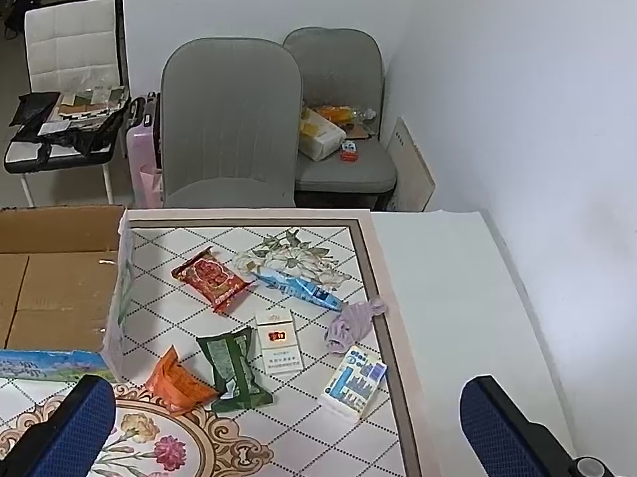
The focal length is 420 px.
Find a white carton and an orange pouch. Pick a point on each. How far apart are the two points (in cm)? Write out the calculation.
White carton: at (281, 343), depth: about 61.9 cm
Orange pouch: at (178, 382), depth: about 51.5 cm
Offset across the image: about 13.8 cm
Depth offset = 61.9 - 51.5 = 10.4 cm
Total distance = sqrt(offset across the image^2 + depth offset^2) = sqrt(13.8^2 + 10.4^2) = 17.3 cm
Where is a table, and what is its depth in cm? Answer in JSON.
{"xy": [452, 275], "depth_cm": 75.1}
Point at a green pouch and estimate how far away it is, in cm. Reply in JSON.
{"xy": [235, 365], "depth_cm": 54.7}
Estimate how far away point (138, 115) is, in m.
1.316
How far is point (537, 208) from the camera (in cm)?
72.6
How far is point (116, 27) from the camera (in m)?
1.307
